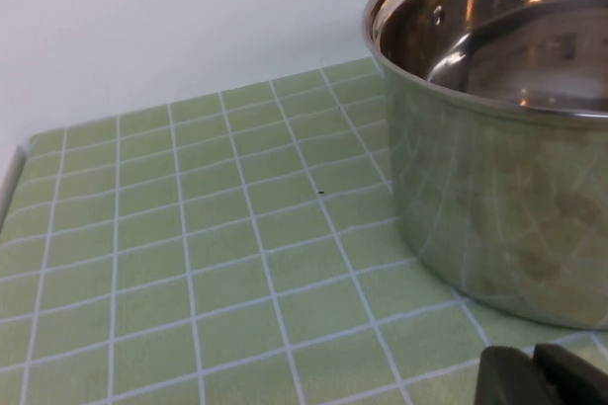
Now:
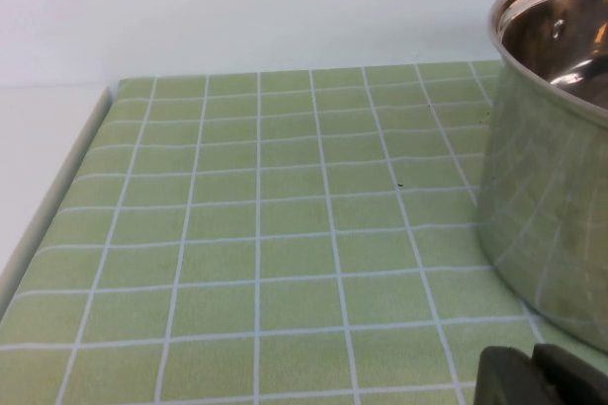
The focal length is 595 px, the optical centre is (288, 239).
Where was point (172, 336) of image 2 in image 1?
[114, 394]
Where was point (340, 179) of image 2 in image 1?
[263, 197]
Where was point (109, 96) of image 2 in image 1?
[21, 156]
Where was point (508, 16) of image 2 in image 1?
[381, 19]
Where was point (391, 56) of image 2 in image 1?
[295, 65]
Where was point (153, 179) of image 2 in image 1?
[76, 233]
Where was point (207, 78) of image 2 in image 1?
[118, 118]
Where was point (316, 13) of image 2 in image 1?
[212, 36]
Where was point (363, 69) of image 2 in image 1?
[271, 82]
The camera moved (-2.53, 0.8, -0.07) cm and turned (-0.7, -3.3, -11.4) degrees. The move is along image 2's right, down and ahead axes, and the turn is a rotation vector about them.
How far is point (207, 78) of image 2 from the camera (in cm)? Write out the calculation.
In image 1: (118, 118)
Lens distortion: small
Corrected for the turn = (118, 118) rotated by (0.7, 3.3, 11.4) degrees = (181, 85)
Disparity in x = 181 - 207 = -26 px
Pixels from centre = 181 - 288 = -107 px
Depth = (focal length · move right - pixels from centre · move ahead) / disparity = (595 · (-2.53) - (-107) · (-0.07)) / (-26) = (-1505.35 - 7.49) / (-26) = -1512.84 / (-26) = 58.2 cm
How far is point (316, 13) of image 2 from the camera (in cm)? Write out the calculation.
In image 1: (212, 36)
Lens distortion: small
Corrected for the turn = (212, 36) rotated by (0.7, 3.3, 11.4) degrees = (288, 21)
Disparity in x = 288 - 316 = -28 px
Pixels from centre = 288 - 288 = 0 px
Depth = (focal length · move right - pixels from centre · move ahead) / disparity = (595 · (-2.53) - 0 · (-0.07)) / (-28) = (-1505.35 - 0) / (-28) = -1505.35 / (-28) = 53.8 cm
